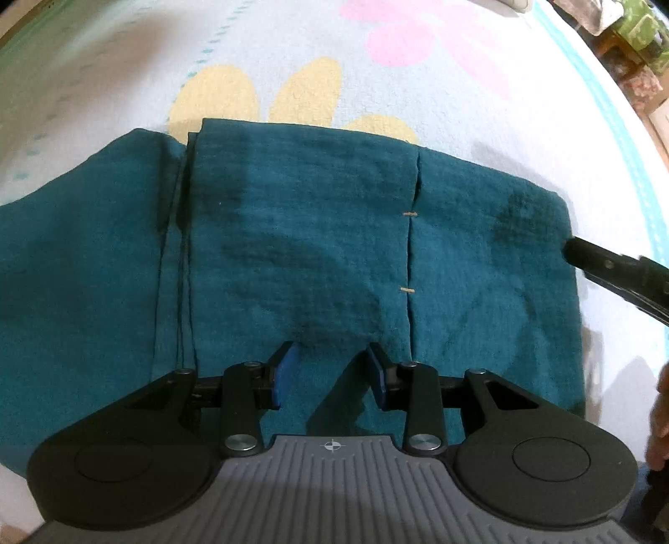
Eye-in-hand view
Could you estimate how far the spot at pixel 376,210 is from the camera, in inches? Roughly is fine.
6 in
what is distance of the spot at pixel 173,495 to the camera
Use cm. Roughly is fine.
4 cm
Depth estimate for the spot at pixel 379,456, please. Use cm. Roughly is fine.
6 cm
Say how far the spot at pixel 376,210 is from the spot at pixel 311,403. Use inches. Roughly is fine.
4 in
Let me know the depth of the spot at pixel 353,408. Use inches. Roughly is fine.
5 in
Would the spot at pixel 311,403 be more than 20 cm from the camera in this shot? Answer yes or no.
no
